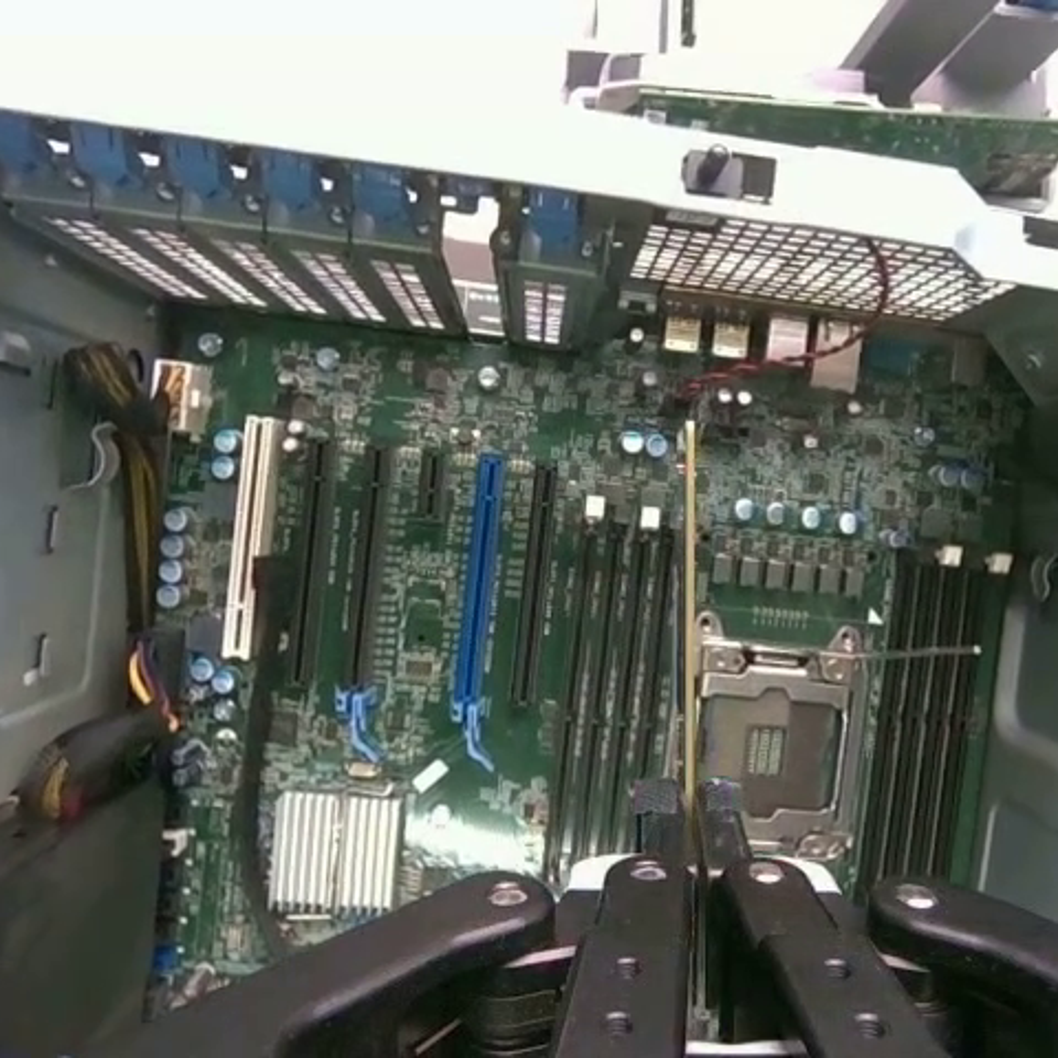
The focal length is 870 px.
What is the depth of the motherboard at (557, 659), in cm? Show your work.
Physical size ≈ 30.6 cm
Edges: (188, 659), (988, 659)
Apparent size = 988 − 188 = 800 px
Depth = focal length × physical size ÷ apparent size = 870 × 30.6 ÷ 800 = 33.3 cm
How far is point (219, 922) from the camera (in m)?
0.319
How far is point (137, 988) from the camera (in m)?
0.285
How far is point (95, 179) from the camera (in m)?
0.202
